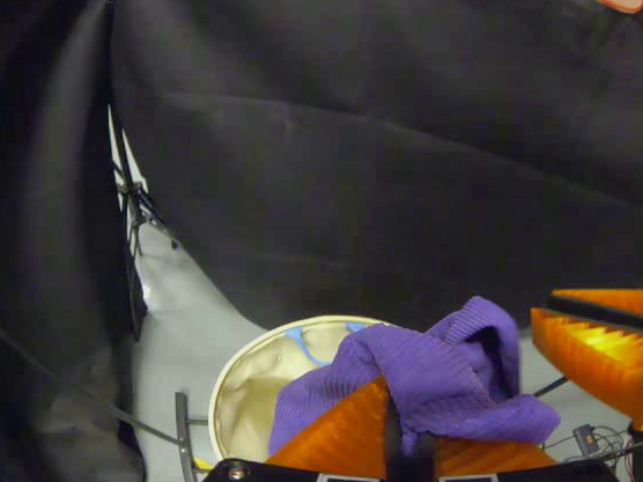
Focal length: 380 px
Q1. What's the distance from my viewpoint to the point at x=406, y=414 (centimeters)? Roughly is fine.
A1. roughly 11 cm

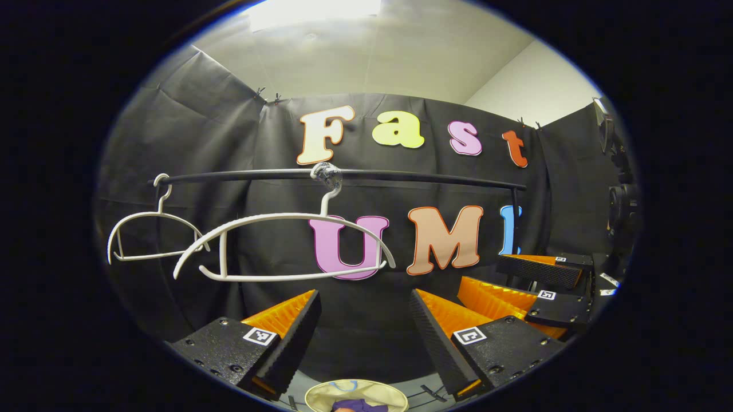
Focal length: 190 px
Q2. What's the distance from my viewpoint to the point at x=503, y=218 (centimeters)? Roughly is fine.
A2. roughly 63 cm

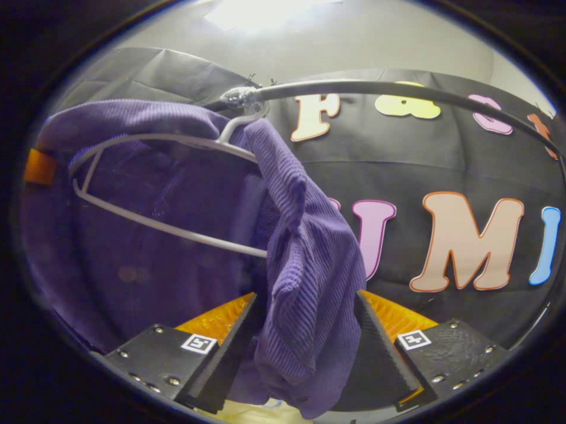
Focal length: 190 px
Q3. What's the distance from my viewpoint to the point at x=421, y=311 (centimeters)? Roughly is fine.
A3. roughly 35 cm

